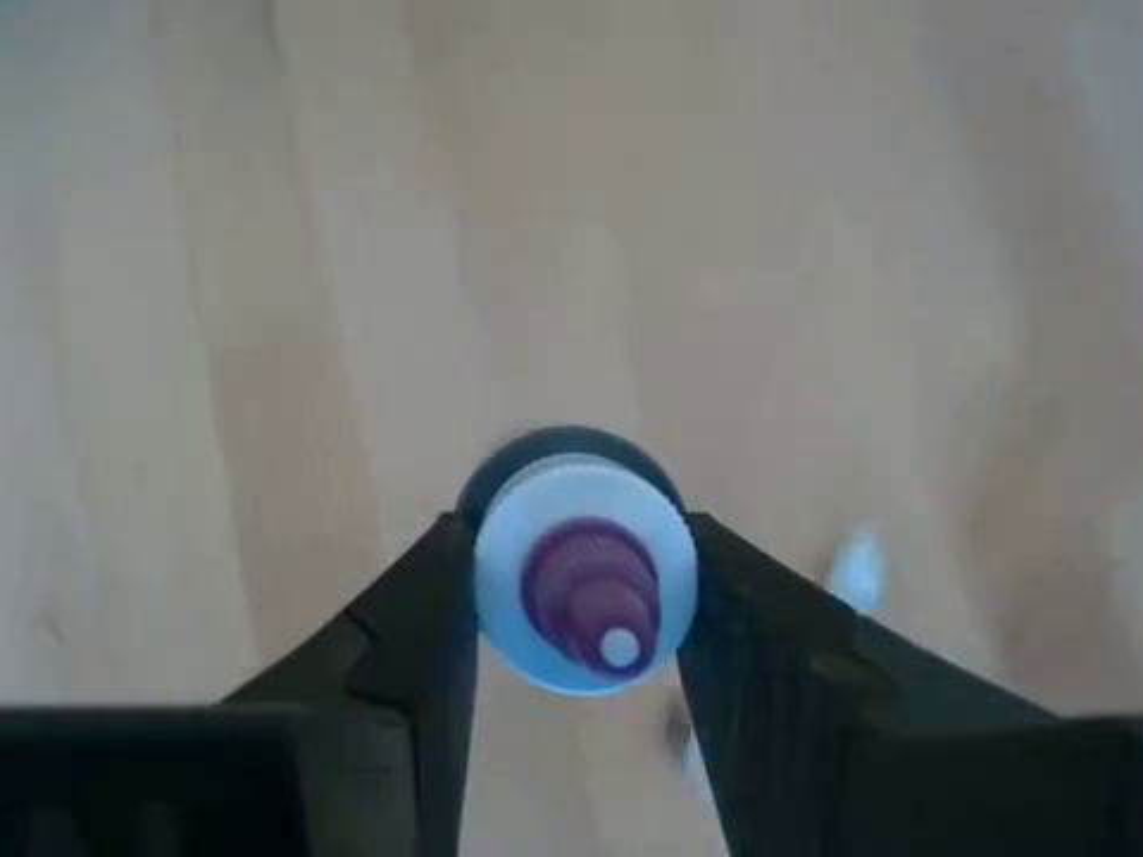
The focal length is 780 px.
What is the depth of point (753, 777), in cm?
7.1
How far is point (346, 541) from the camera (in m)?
0.25
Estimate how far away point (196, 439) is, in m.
0.26
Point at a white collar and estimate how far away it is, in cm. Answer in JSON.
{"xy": [503, 584], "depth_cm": 9.5}
